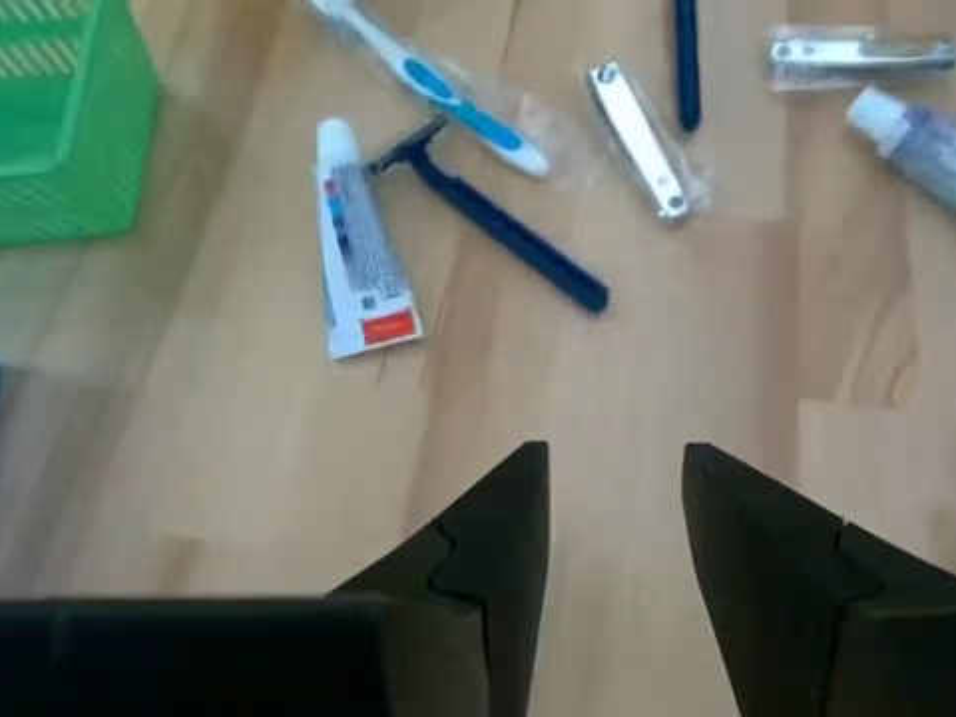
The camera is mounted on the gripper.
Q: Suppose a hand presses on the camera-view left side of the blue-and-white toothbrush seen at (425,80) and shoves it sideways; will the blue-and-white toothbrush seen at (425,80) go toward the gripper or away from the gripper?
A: toward the gripper
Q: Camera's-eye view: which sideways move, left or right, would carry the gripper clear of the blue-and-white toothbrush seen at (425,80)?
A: right
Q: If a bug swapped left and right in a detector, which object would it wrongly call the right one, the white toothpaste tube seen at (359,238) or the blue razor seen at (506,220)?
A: the white toothpaste tube
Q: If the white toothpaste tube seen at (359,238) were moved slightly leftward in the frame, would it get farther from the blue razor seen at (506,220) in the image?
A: yes
